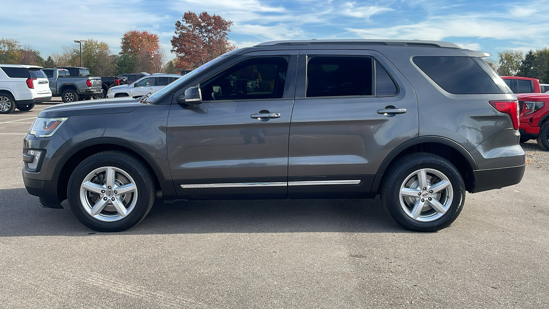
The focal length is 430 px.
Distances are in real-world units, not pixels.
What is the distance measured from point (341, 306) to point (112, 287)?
1652 millimetres

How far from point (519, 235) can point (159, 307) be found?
137 inches

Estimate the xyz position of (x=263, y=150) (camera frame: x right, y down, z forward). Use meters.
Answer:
(-0.11, -0.04, 4.22)

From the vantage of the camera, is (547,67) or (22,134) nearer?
(22,134)

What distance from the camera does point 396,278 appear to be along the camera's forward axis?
3334 mm

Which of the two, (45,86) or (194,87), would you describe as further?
(45,86)

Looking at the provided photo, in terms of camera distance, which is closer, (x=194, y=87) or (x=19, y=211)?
(x=194, y=87)

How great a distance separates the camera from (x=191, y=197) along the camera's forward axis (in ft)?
14.3

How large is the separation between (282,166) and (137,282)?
5.59 ft

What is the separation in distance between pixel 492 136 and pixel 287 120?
80.6 inches

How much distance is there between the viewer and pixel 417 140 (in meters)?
4.25

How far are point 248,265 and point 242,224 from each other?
1.04m

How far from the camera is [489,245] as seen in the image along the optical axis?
402 centimetres

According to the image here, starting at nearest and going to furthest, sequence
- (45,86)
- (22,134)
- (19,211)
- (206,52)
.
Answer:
1. (19,211)
2. (22,134)
3. (45,86)
4. (206,52)

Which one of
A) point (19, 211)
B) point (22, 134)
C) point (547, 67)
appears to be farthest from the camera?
point (547, 67)

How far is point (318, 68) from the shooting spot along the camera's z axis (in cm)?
439

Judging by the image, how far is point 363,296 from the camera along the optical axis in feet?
10.0

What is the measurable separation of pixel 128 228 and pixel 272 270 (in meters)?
1.72

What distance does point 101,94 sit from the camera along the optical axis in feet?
84.7

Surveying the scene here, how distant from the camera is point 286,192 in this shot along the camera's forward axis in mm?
4344

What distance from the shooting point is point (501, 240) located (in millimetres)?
4152

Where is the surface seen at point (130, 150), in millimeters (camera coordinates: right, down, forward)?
(-1433, -43, 4336)

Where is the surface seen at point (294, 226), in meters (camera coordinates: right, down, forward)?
(0.21, 0.75, 4.54)
